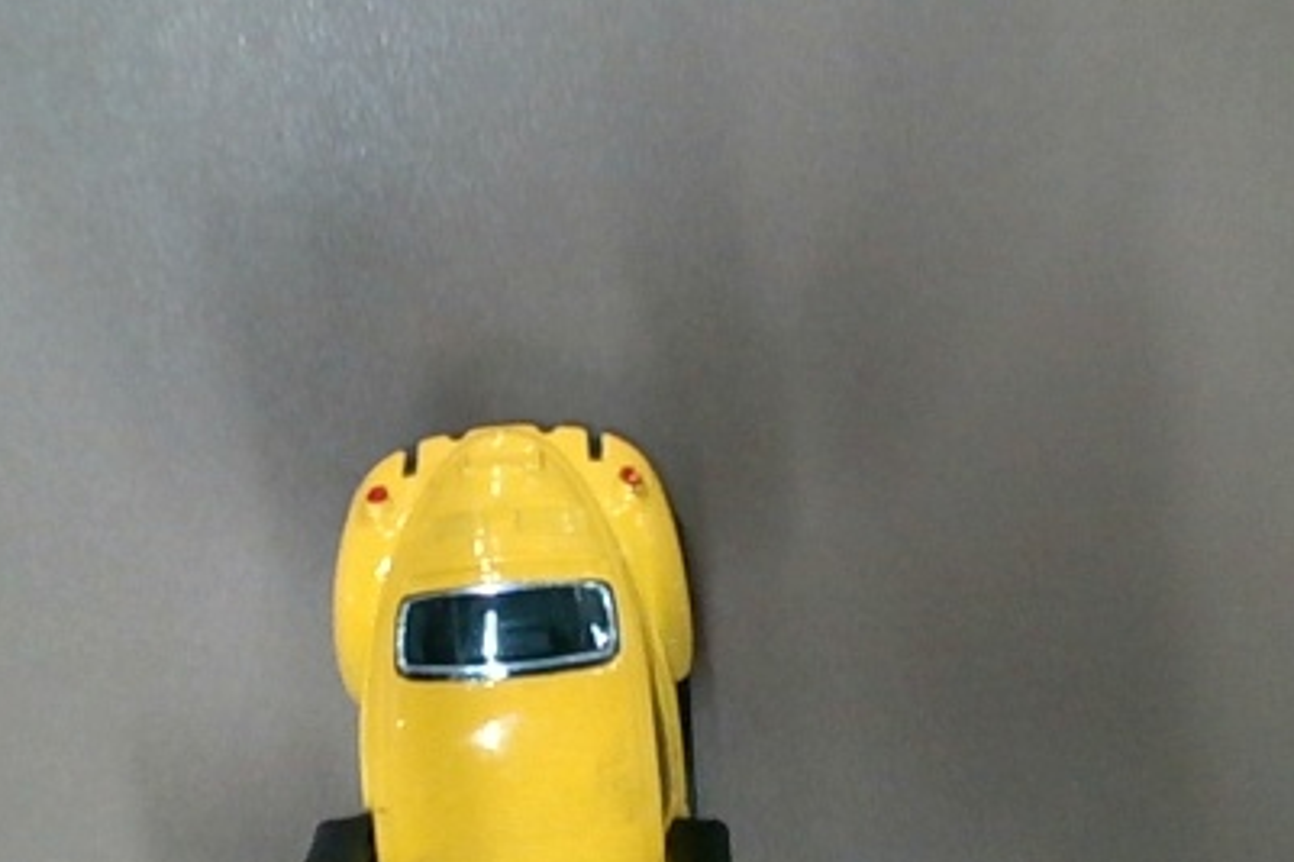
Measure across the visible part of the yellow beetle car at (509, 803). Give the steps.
Actual size ≈ 3.8 cm
Edge pixels: (376, 817), (684, 786)
Size in the image = √((684 − 376)² + (817 − 786)²) = 310 px
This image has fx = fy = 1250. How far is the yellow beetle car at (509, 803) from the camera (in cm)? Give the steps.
Depth = focal length × actual size / size in the image = 1250 × 3.8 / 310 = 15.3 cm
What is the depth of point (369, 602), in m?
0.158
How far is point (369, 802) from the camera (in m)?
0.149
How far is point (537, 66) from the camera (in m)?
0.170
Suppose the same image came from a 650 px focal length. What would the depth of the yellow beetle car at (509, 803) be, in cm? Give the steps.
Depth = focal length × actual size / size in the image = 650 × 3.8 / 310 = 8.0 cm
